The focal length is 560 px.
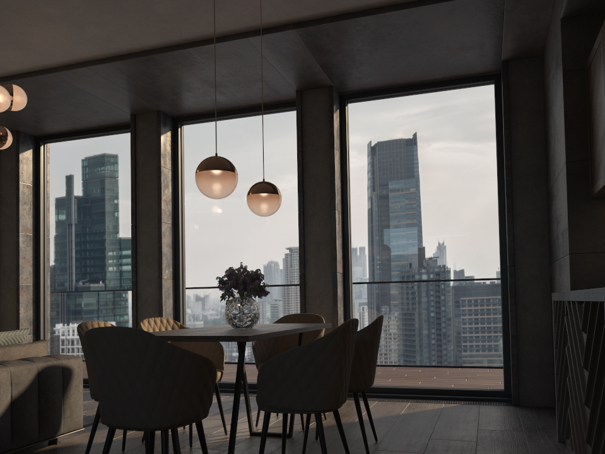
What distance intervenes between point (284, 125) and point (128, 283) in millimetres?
2505

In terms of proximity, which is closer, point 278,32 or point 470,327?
point 278,32

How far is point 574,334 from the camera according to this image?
9.05 ft

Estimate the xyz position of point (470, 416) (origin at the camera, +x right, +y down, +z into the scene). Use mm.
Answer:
(1329, 1489, 4263)

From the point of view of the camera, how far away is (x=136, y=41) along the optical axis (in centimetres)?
469

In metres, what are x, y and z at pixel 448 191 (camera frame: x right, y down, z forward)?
(1.39, -0.34, 5.34)

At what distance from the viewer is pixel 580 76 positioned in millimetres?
3732

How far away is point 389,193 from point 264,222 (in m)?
1.34

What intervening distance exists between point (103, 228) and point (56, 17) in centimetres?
278

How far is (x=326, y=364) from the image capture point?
2.62 meters

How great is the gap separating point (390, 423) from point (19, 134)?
5424mm

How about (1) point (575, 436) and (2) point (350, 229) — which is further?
(2) point (350, 229)

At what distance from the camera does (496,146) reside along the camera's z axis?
17.1 ft

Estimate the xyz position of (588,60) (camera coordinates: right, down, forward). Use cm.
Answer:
(179, -104, 360)

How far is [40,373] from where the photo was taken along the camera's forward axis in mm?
3448

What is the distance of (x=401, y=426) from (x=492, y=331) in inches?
62.1

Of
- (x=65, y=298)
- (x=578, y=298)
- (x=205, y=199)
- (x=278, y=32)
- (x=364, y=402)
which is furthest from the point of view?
(x=65, y=298)

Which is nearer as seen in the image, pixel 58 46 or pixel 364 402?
pixel 364 402

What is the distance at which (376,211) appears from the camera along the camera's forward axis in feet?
18.2

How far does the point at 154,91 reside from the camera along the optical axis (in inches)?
220

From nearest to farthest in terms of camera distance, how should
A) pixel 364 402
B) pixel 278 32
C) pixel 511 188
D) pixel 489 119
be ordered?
pixel 364 402 → pixel 278 32 → pixel 511 188 → pixel 489 119

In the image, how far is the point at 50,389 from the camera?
349cm

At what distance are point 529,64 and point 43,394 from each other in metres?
4.64
